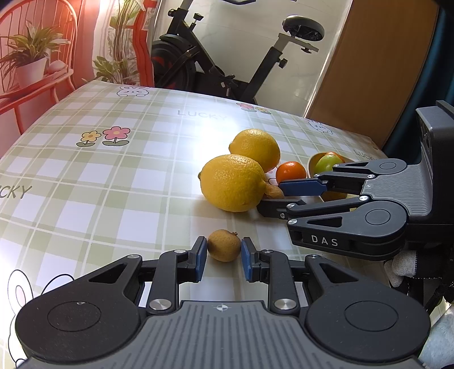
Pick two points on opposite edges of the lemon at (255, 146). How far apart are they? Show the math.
Real span ≈ 6.0 cm
Edge pixels: (236, 135), (279, 160)
Span in pixels = √((279 - 236)² + (160 - 135)²) = 50 px
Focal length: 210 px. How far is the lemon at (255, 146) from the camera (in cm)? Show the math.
Depth = focal length · real span / span in pixels = 210 · 6.0 / 50 = 25.2 cm
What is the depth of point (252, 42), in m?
1.08
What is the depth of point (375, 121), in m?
0.57
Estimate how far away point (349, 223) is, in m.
0.12
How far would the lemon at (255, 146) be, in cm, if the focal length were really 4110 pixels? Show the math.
Depth = focal length · real span / span in pixels = 4110 · 6.0 / 50 = 493.2 cm
